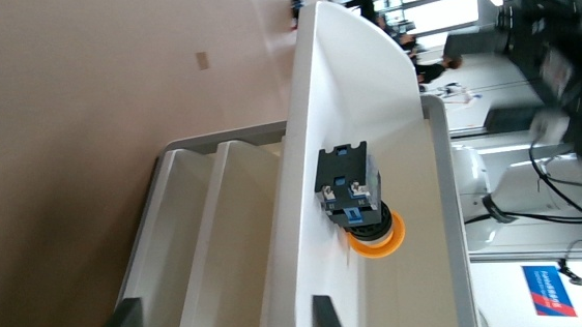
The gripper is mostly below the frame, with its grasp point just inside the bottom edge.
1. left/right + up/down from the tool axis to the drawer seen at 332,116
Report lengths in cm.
6.7 right / 8.4 up
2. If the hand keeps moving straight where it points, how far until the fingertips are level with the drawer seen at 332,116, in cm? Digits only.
13.3
